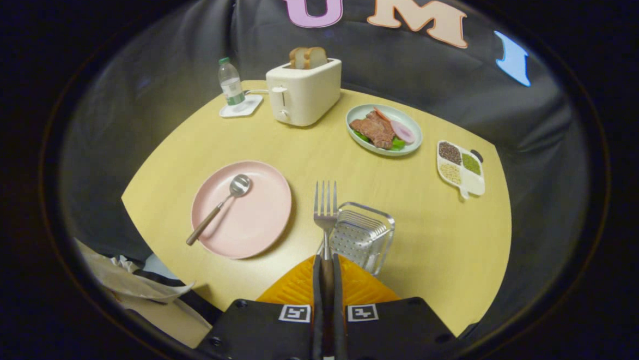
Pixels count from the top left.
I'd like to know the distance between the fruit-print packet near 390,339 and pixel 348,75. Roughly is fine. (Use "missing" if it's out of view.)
missing
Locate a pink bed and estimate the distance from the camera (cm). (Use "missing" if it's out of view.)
missing
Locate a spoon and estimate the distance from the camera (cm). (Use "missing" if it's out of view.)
219,208, 30 cm
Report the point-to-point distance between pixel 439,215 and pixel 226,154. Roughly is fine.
52 cm
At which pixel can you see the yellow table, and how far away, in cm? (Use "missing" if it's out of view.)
439,245, 26 cm
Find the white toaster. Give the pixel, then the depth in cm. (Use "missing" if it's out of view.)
303,93, 35 cm
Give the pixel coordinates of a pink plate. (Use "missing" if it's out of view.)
260,223
